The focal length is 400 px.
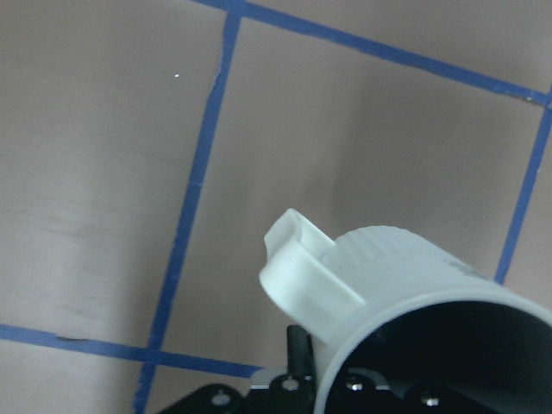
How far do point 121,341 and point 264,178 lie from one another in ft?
0.487

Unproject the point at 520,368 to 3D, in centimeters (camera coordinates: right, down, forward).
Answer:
(9.0, 5.9, 14.8)

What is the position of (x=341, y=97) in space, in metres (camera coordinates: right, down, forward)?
(0.044, -0.077, 0.278)

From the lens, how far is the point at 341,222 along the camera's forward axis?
287 millimetres

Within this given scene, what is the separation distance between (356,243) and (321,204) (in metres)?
0.099

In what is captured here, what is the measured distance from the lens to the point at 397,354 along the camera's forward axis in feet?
0.662

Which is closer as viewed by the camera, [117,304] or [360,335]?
[360,335]

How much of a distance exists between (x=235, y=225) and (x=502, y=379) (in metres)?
0.177

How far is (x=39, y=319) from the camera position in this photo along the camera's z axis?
0.264 meters

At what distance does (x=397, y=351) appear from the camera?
0.203 meters

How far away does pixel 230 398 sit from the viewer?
0.106m

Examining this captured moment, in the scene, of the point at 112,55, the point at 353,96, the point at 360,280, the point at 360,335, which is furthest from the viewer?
the point at 353,96

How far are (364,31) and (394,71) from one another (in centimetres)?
3.4

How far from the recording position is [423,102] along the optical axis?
0.287m

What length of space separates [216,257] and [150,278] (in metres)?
0.046

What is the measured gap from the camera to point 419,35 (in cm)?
28.2

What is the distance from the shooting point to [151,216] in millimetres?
268

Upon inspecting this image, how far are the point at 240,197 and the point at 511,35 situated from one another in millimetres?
230

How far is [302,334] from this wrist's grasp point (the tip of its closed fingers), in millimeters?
17

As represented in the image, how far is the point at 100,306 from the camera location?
0.882 ft

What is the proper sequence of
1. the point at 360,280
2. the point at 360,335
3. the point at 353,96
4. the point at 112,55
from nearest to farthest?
1. the point at 360,335
2. the point at 360,280
3. the point at 112,55
4. the point at 353,96

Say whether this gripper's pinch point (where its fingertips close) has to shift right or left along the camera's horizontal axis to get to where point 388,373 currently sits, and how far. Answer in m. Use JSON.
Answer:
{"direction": "right", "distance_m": 0.043}

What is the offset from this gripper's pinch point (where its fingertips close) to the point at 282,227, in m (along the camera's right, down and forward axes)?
(-0.010, -0.048, 0.040)

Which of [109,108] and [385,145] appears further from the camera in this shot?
[385,145]

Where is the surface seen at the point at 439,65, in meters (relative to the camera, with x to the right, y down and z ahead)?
(0.115, -0.102, 0.286)

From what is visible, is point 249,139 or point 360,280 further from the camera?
point 249,139

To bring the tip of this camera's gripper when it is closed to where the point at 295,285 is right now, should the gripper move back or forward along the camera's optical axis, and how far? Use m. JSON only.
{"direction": "back", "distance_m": 0.034}
